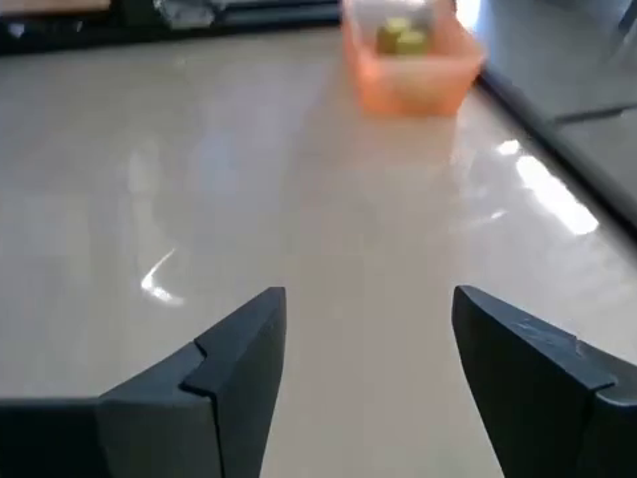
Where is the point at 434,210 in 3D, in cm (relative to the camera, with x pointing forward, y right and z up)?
(36.3, 9.9, 2.4)

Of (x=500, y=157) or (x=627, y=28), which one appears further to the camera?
(x=627, y=28)

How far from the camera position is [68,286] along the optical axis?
0.30 meters

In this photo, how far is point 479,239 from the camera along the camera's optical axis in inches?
13.60

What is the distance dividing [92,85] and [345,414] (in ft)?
1.38

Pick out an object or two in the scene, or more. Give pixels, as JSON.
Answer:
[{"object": "orange tray", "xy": [412, 53]}]

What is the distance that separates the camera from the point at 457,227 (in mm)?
352

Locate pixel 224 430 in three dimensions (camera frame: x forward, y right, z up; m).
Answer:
(0.065, -0.014, -0.029)

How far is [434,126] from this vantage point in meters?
0.44

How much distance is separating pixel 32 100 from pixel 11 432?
502 millimetres

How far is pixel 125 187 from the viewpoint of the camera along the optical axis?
0.37 meters

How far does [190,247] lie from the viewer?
0.33 m

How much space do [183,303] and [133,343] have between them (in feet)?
0.13

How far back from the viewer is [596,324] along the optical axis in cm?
29.9

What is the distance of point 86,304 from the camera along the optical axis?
0.966ft

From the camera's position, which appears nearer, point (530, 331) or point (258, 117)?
point (530, 331)

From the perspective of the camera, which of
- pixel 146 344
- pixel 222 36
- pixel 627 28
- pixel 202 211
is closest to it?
pixel 146 344

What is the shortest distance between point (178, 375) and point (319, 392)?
0.697 ft
